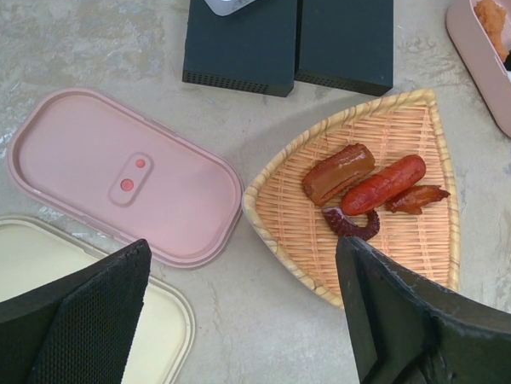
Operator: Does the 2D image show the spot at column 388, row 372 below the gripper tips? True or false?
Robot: True
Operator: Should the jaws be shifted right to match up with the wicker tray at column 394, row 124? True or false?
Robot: True
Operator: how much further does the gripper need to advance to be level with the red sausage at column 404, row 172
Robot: 0.151 m
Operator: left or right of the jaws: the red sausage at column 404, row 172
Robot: Right
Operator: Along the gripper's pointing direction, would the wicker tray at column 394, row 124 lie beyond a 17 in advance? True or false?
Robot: False
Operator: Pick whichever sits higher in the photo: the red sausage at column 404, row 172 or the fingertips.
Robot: The red sausage at column 404, row 172
